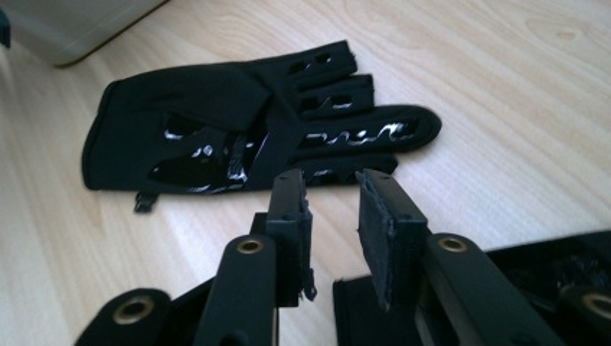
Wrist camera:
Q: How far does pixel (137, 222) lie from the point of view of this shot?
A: 0.195 meters.
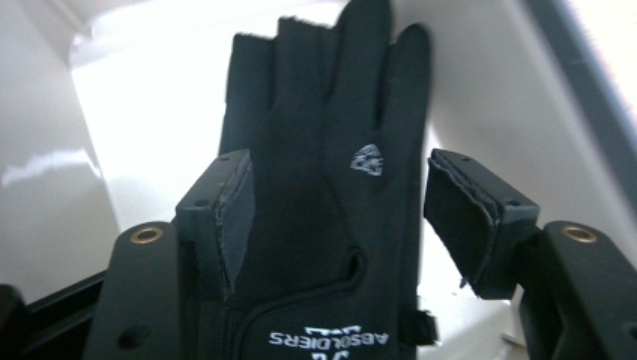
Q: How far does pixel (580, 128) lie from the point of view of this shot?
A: 0.115 meters.
